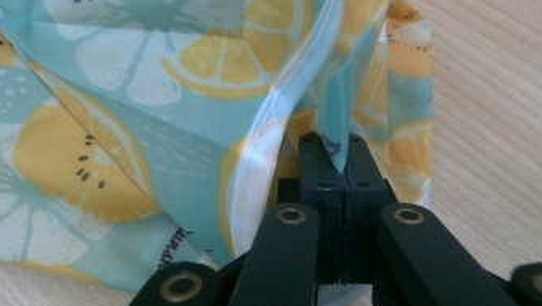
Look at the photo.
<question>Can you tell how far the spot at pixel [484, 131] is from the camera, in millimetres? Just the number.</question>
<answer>125</answer>
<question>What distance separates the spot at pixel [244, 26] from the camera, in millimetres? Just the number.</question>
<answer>126</answer>
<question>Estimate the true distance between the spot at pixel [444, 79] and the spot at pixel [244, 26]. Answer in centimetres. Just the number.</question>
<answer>8.0</answer>
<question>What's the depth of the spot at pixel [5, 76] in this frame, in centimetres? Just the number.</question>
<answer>12.3</answer>
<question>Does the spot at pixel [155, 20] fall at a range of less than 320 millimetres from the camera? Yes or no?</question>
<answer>Yes</answer>
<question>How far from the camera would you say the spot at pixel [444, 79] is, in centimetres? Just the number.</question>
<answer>13.2</answer>
